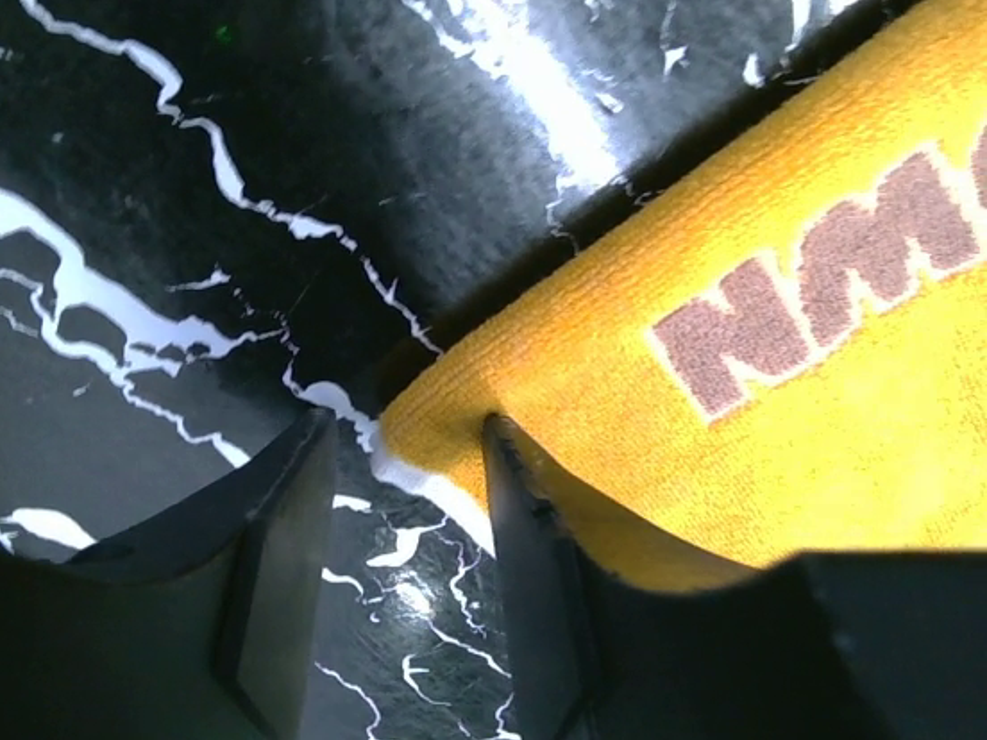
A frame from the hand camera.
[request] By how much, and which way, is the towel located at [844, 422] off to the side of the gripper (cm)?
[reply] 10.1 cm right
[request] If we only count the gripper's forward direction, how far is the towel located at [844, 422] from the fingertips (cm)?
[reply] 0.7 cm
